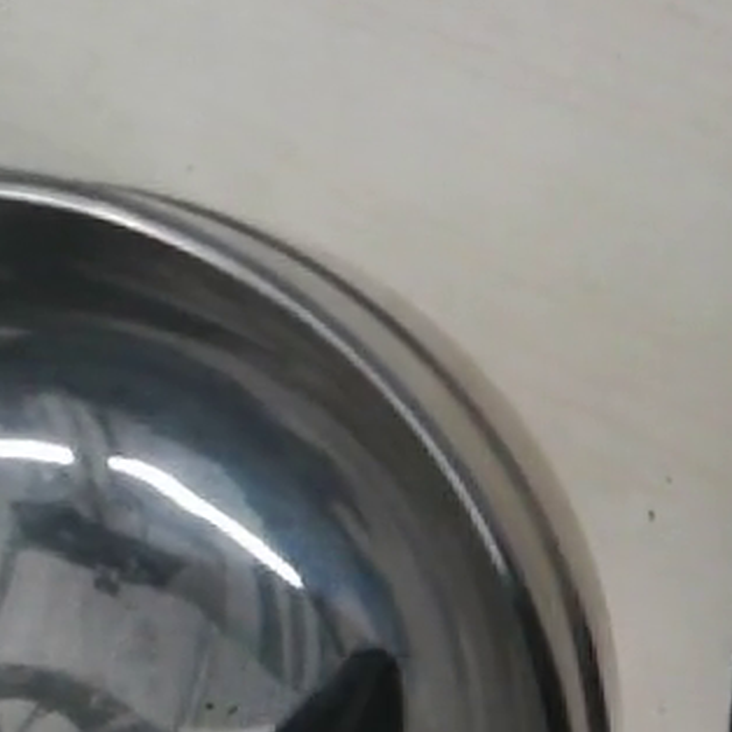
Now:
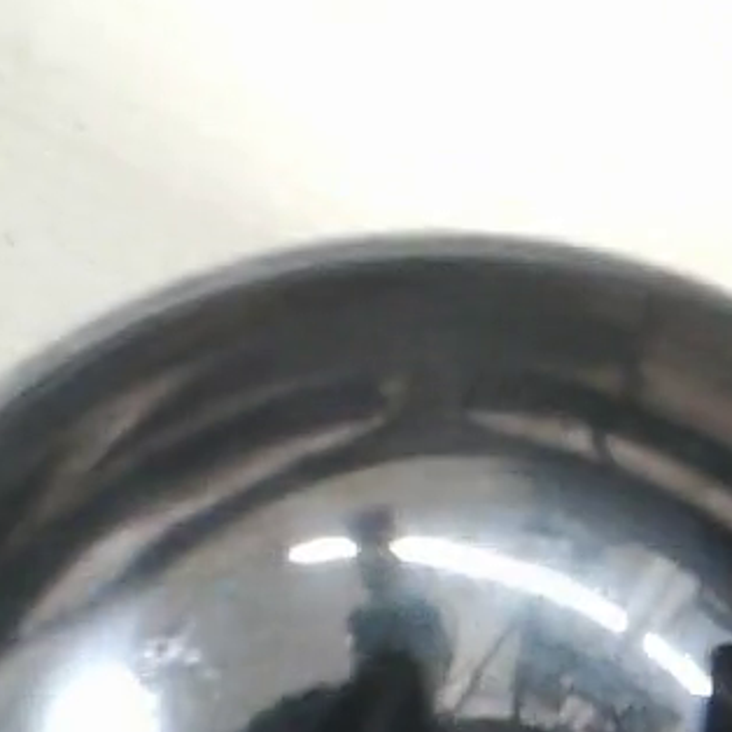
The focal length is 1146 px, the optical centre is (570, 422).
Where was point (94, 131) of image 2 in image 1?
out of view
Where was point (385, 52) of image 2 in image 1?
out of view
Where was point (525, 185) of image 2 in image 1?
out of view
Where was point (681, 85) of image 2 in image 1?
out of view
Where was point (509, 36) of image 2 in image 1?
out of view
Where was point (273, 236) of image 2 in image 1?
out of view
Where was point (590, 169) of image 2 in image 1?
out of view
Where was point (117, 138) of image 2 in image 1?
out of view
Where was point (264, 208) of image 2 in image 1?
out of view
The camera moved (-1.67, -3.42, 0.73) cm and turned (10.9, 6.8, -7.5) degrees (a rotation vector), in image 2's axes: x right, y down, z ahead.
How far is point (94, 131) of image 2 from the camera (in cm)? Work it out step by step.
Match in image 1: out of view, so can't triangulate
Depth ≈ 20.3 cm
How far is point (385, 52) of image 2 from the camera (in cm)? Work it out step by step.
Match in image 1: out of view, so can't triangulate
Depth ≈ 20.4 cm
